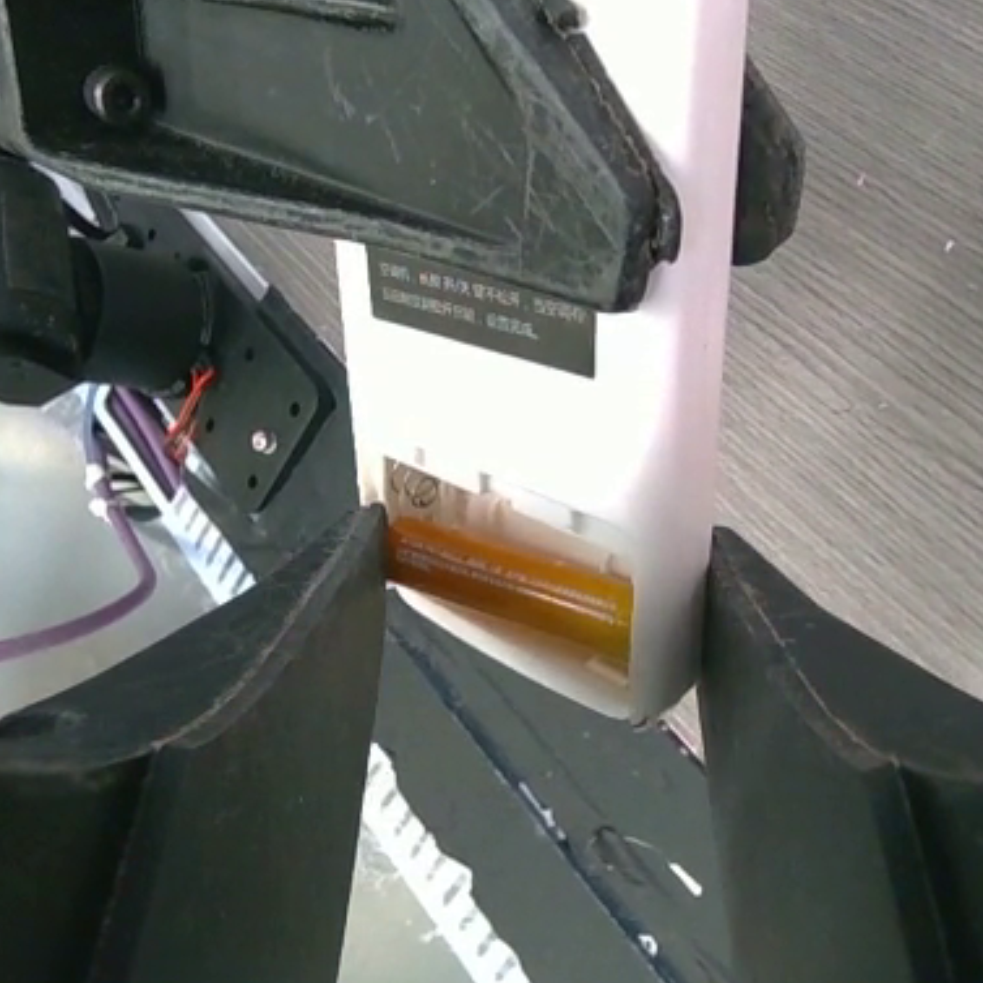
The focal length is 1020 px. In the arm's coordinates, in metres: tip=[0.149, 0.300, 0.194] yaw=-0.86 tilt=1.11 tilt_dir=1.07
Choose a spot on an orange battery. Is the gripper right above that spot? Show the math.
Orange battery: pixel (541, 593)
Going straight down, the gripper lands at: (540, 539)
Offset right in the picture ≈ 0.012 m
Offset up in the picture ≈ -0.006 m
Picture right, in the arm's axes = (cos(yaw), sin(yaw)) = (cos(-0.86), sin(-0.86)) = (0.652, -0.758)
Picture up, in the arm's axes = (-sin(yaw), cos(yaw)) = (0.758, 0.652)
Move = offset right · picture right + offset up · picture up = 0.012 · (0.652, -0.758) + (-0.006) · (0.758, 0.652) = (0.003, -0.013) m
Target = tip + move = (0.149, 0.300) + (0.003, -0.013) = (0.152, 0.287) m
Distance to move = √(0.003² + (-0.013)²) = 0.013 m
Lined up (within 0.02 m)? 0.013 < 0.02, so yes
